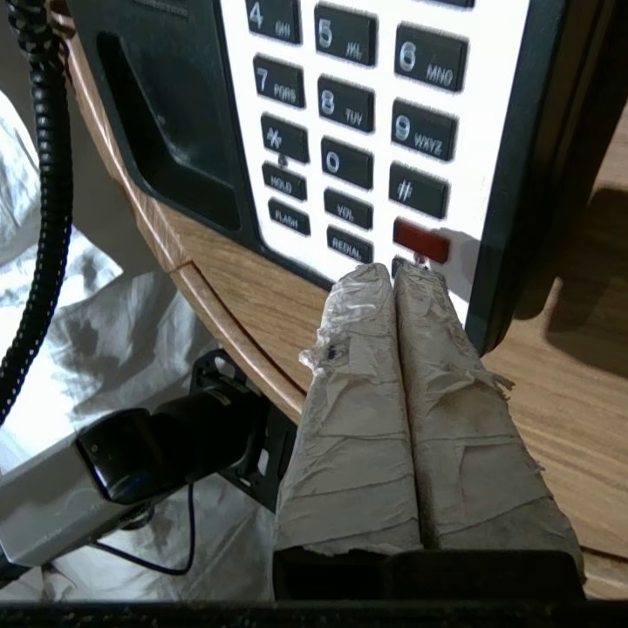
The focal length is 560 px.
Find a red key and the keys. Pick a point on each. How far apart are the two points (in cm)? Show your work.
Red key: at (421, 242), depth ~ 13.7 cm
Keys: at (349, 105), depth ~ 12.3 cm
Difference across the image ~ 3.3 cm
Depth difference = 13.7 - 12.3 = 1.4 cm
Total distance = sqrt(difference across the image**2 + depth difference**2) = sqrt(3.3**2 + 1.4**2) = 3.6 cm
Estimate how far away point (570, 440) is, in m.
0.187
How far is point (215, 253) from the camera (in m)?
0.254
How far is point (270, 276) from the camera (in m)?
0.238
